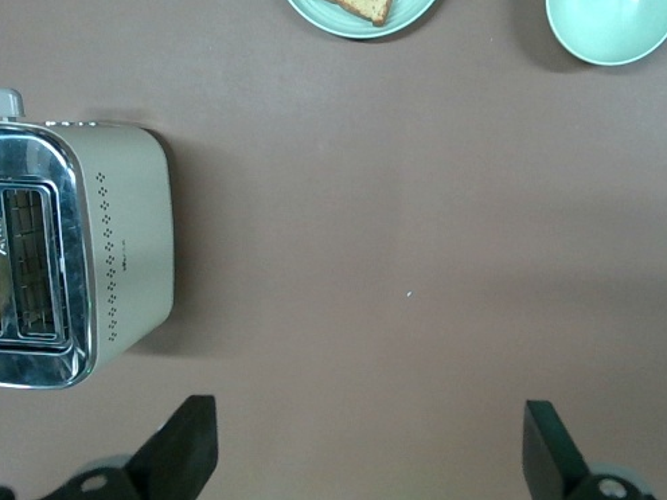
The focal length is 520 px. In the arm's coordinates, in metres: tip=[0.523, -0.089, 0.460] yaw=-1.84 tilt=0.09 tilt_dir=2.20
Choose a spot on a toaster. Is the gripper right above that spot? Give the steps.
Toaster: pixel (71, 195)
Where the gripper would land: (416, 223)
Offset right in the image ≈ -0.294 m
Offset up in the image ≈ 0.055 m
Image right, in the arm's axes = (cos(yaw), sin(yaw)) = (cos(-1.84), sin(-1.84)) = (-0.266, -0.964)
Image up, in the arm's axes = (-sin(yaw), cos(yaw)) = (0.964, -0.266)
Move = offset right · image right + offset up · image up = -0.294 · (-0.266, -0.964) + 0.055 · (0.964, -0.266) = (0.131, 0.269) m
Target = tip + move = (0.523, -0.089) + (0.131, 0.269) = (0.654, 0.180) m
Length of the move = √(0.131² + 0.269²) = 0.299 m
Lined up (within 0.02 m)? 0.299 ≥ 0.02, so no
